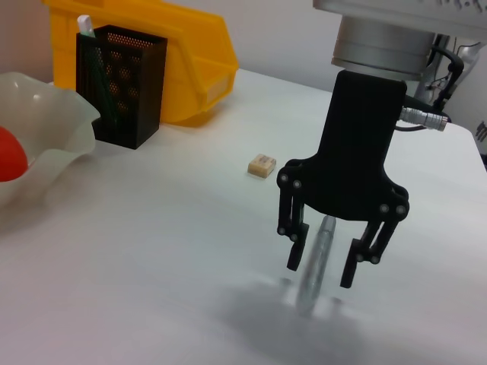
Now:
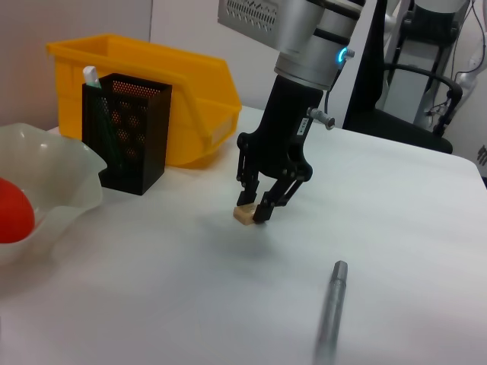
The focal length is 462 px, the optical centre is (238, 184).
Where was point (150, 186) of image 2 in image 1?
[144, 141]
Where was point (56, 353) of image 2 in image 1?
[48, 288]
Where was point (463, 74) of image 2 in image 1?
[466, 48]
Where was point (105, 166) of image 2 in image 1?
[98, 116]
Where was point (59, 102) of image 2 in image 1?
[54, 55]
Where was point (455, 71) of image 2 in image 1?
[457, 45]
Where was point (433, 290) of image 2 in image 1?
[418, 246]
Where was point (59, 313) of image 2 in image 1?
[51, 253]
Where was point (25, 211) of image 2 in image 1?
[18, 156]
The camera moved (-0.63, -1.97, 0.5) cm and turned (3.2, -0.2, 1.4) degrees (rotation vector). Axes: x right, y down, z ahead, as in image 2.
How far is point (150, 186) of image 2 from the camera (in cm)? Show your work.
In image 1: (144, 141)
Lens distortion: small
With the camera's turn undone = (144, 141) rotated by (-3.2, 0.2, -1.4) degrees = (145, 169)
Parallax in y = 169 − 186 = -17 px
Pixels from centre = 169 − 184 = -15 px
Depth = (focal length × move down − pixels from centre × move ahead) / parallax = (462 × (-1.97) − (-15) × 0.5) / (-17) = (-910.14 − (-7.5)) / (-17) = -902.64 / (-17) = 53.1 cm
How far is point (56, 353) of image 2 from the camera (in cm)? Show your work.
In image 1: (48, 288)
Lens distortion: small
With the camera's turn undone = (48, 288) rotated by (-3.2, 0.2, -1.4) degrees = (50, 320)
Parallax in y = 320 − 353 = -33 px
Pixels from centre = 320 − 184 = 136 px
Depth = (focal length × move down − pixels from centre × move ahead) / parallax = (462 × (-1.97) − 136 × 0.5) / (-33) = (-910.14 − 68) / (-33) = -978.14 / (-33) = 29.6 cm
